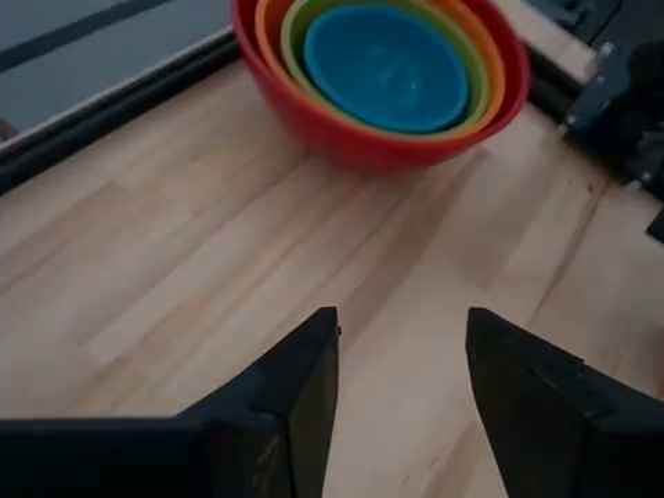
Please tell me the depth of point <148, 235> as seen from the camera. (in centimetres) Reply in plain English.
I'd say 36.6 centimeters.

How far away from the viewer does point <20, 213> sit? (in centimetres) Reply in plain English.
35.4 centimeters or so.

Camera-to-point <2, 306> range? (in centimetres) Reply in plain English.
I'd say 32.1 centimeters.

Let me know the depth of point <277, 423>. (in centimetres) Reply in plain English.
About 5.7 centimeters.

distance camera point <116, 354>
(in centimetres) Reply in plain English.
Estimated at 32.0 centimeters.

